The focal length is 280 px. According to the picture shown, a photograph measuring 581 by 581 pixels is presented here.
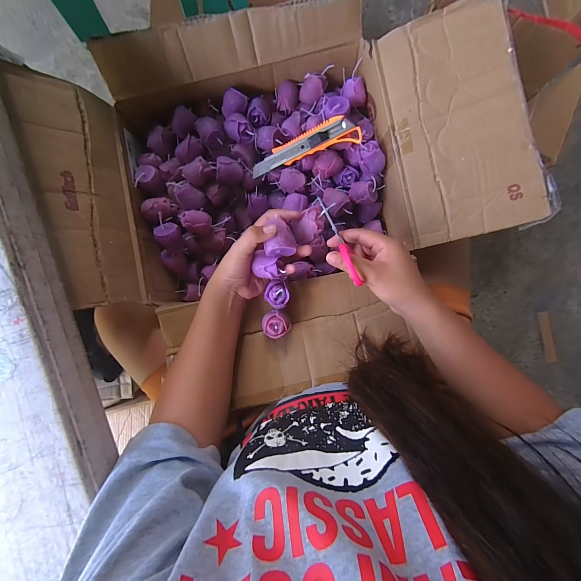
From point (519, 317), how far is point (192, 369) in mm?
1080

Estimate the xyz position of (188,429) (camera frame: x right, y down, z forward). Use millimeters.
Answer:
(-109, 149, 303)

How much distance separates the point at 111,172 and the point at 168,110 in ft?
0.464

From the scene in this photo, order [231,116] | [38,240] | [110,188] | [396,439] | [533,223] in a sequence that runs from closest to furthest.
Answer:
[396,439], [38,240], [533,223], [110,188], [231,116]

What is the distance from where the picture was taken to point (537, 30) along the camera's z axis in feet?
1.979

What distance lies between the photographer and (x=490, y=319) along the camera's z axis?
95.2 centimetres

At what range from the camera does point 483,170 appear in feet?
1.189

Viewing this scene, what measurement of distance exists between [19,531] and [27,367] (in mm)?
145

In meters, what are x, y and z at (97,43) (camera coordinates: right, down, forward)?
(-0.258, -0.330, 0.379)

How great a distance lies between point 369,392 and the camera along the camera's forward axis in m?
0.269

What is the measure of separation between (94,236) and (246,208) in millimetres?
223

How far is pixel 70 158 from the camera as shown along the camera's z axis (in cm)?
35.1

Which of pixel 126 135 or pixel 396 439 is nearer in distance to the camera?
pixel 396 439

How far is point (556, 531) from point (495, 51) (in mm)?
484

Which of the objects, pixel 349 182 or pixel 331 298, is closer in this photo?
pixel 331 298

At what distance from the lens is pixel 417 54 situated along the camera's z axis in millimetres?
378

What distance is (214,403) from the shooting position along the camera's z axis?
12.99 inches

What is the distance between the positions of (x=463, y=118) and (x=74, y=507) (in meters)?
0.601

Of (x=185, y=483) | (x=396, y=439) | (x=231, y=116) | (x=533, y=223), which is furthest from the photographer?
(x=231, y=116)

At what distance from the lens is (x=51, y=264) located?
28.7 centimetres

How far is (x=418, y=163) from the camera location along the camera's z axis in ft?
1.268

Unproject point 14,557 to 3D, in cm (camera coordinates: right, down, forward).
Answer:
(-24.4, 23.6, 25.2)

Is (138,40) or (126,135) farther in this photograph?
(126,135)
